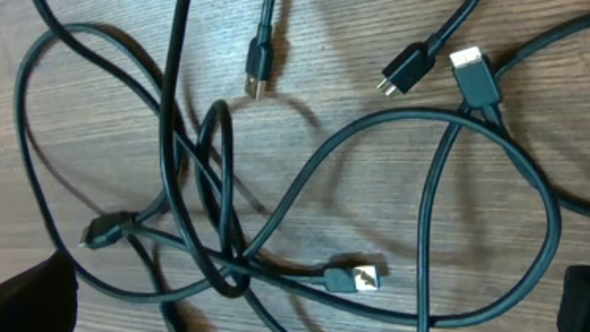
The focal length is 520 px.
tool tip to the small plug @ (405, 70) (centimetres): 15.0
